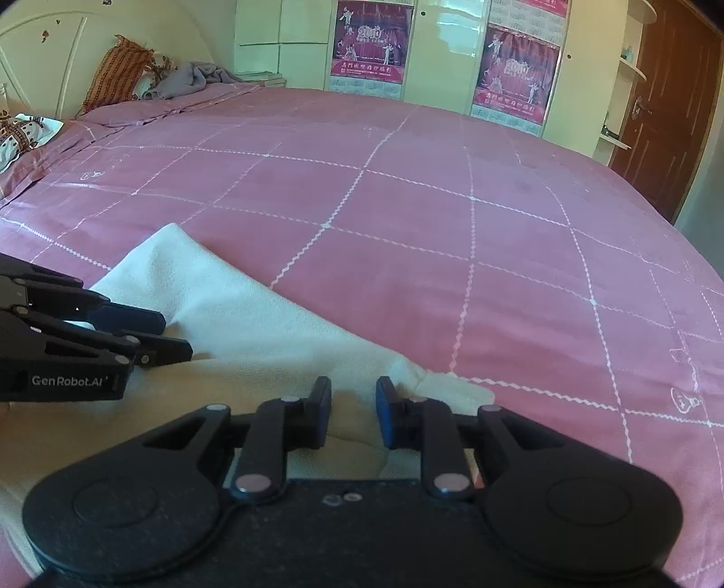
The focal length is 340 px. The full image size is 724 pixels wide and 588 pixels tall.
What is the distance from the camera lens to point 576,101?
126.0 cm

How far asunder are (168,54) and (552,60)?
1.827 metres

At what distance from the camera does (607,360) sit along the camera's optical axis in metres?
0.255

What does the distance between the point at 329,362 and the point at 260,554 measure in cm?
13.4

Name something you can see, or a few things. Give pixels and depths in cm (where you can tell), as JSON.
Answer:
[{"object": "cream headboard", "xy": [54, 59]}, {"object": "striped orange pillow", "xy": [115, 73], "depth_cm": 72.2}, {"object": "grey bundled cloth", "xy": [198, 76], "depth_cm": 96.9}]

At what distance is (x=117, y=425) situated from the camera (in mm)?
134

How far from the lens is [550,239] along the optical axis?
404mm

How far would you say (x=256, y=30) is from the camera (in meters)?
1.378

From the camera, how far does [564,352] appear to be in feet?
0.847

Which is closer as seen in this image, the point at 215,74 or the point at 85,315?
the point at 85,315

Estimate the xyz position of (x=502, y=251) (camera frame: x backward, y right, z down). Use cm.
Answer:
(-36.1, 16.7, -6.4)

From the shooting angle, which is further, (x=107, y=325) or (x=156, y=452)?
(x=107, y=325)

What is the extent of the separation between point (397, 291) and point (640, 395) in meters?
0.254

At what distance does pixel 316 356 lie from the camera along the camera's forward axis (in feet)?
0.577

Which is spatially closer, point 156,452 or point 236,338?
point 156,452

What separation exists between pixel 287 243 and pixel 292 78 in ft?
5.767

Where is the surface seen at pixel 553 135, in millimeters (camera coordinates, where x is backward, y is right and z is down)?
(-1430, 1062, -932)

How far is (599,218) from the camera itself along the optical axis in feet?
1.640
